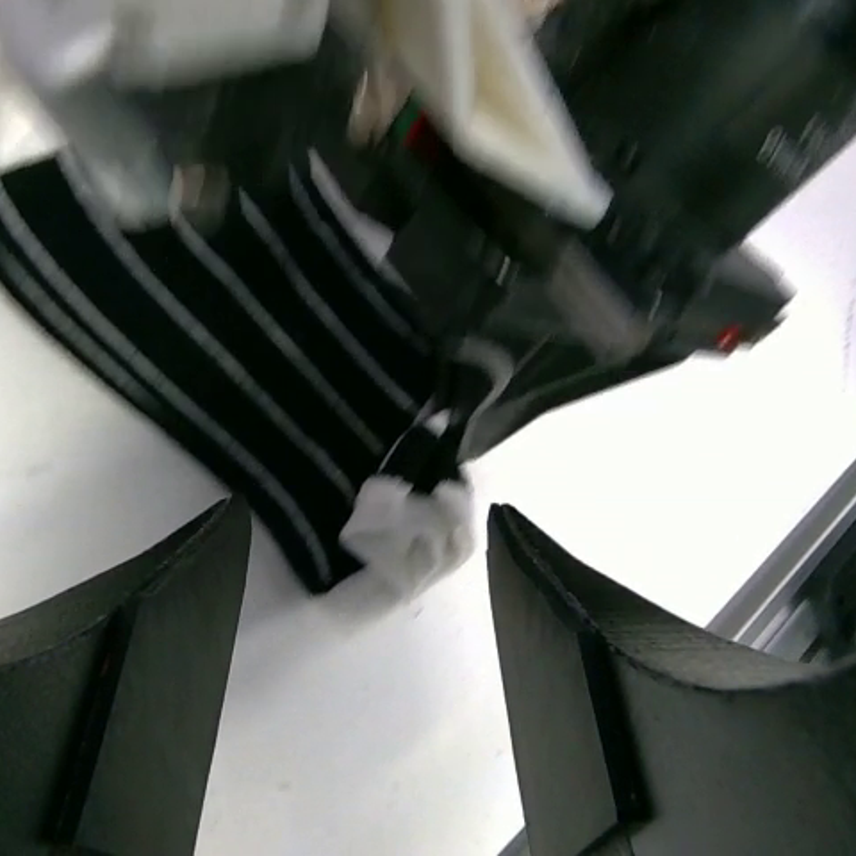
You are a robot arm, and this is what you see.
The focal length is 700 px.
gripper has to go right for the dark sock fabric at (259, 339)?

no

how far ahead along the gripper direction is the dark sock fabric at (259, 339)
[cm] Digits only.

6.3

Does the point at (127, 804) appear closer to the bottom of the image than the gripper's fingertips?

yes

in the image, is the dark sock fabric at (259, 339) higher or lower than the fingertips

higher

